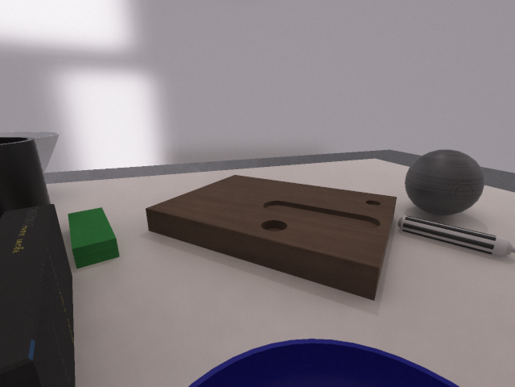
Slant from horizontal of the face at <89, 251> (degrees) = 90
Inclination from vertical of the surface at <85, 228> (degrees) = 90
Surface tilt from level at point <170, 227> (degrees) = 90
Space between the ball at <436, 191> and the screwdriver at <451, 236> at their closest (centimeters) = 3.2
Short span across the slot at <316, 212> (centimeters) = 2.7
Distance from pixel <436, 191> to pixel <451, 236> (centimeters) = 5.2
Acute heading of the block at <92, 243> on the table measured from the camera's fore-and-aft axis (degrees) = 35
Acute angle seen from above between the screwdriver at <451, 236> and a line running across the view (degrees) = 42
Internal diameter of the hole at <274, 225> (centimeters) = 2.0
